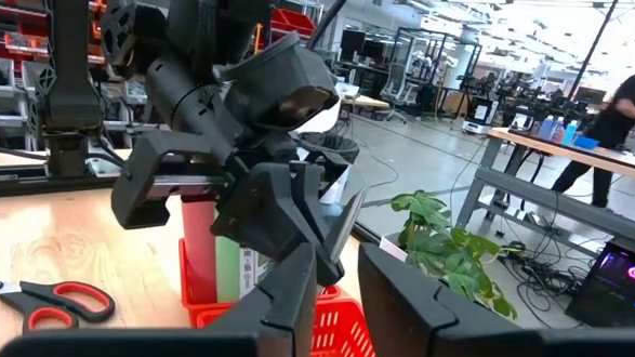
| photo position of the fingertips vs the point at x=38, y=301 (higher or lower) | higher |
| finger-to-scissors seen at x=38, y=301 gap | 35.4cm |
